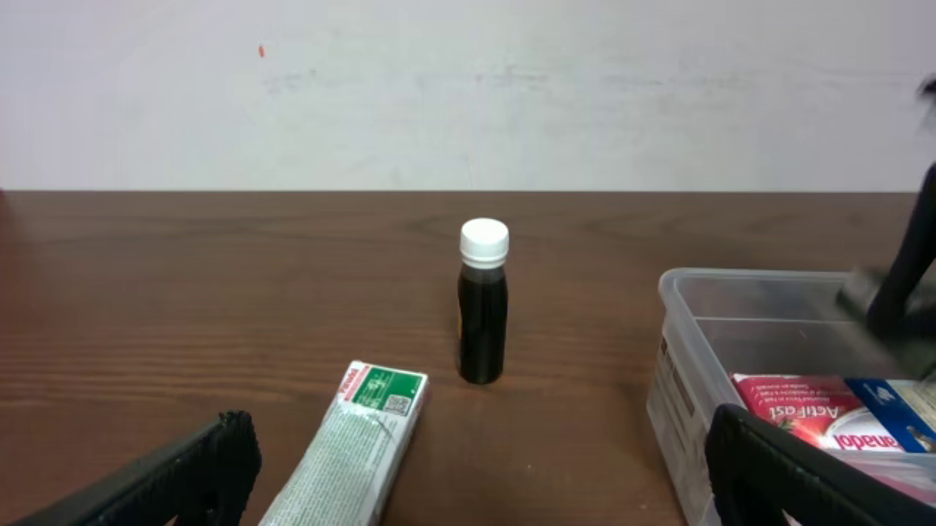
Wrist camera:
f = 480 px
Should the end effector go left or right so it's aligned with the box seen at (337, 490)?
left
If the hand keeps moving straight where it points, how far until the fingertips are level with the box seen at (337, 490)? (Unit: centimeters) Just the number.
8.8
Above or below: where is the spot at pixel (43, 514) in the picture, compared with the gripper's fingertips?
below
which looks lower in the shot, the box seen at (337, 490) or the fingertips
the box seen at (337, 490)
